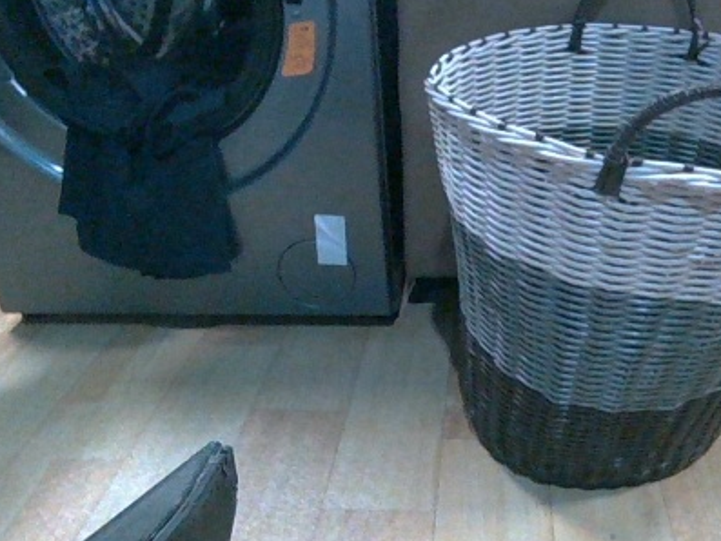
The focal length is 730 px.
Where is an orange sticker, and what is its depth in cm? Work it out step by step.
Position in the image: (302, 33)
Opposite edges: (298, 22), (298, 75)
Apparent size = 75 - 22 = 53 px
Real size ≈ 5.9 cm
Depth = focal length * real size / apparent size = 730 * 5.9 / 53 = 81.3 cm
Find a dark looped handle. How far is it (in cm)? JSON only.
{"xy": [609, 182], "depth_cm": 52.0}
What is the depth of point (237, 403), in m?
0.901
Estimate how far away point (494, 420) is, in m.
0.813
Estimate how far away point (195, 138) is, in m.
0.913
